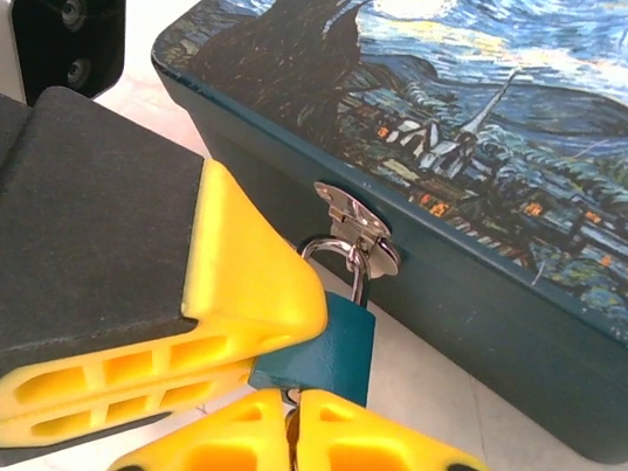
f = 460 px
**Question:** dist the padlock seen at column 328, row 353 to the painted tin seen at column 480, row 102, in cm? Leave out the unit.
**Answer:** 6.6

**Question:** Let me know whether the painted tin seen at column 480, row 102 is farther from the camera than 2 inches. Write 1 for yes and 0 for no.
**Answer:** 1

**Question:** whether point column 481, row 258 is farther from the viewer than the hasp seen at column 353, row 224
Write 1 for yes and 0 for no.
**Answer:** 0

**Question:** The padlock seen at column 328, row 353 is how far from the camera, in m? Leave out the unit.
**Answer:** 0.097

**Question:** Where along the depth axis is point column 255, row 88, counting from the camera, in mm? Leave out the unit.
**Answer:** 123

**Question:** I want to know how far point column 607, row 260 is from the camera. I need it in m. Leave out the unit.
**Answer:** 0.083

